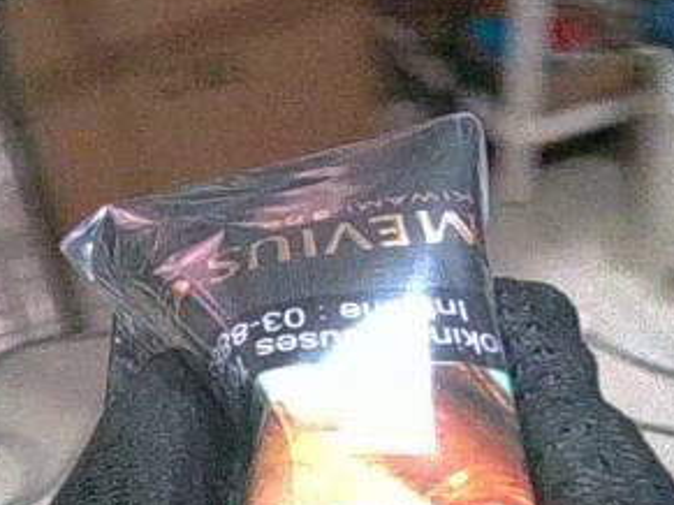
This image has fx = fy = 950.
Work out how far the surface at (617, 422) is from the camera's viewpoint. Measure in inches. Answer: About 3.1 in.
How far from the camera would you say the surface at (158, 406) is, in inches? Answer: About 3.0 in.
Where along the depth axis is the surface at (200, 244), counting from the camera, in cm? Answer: About 9.5 cm.
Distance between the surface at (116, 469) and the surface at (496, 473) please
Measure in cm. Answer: About 2.8 cm.
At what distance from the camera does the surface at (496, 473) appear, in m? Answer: About 0.071 m.
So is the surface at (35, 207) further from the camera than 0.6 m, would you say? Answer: Yes.
